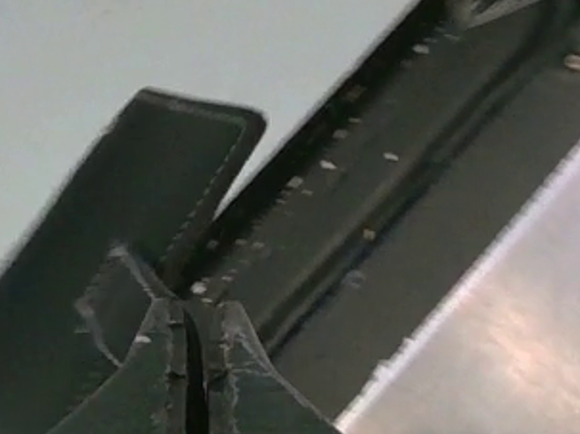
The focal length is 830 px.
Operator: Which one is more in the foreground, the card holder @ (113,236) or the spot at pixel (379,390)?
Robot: The card holder @ (113,236)
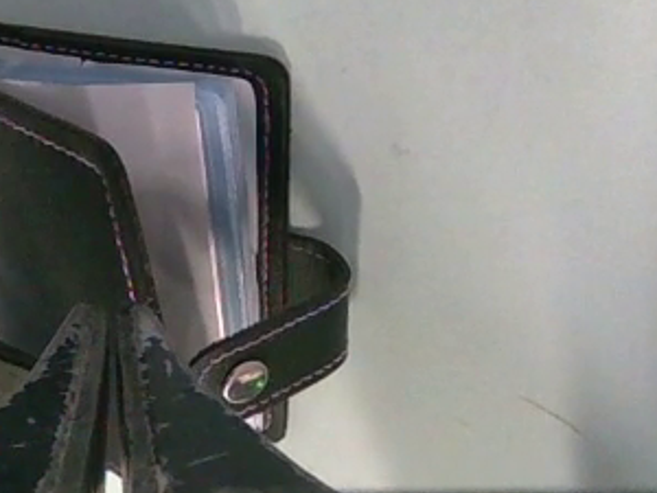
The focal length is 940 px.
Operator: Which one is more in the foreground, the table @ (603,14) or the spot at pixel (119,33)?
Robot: The table @ (603,14)
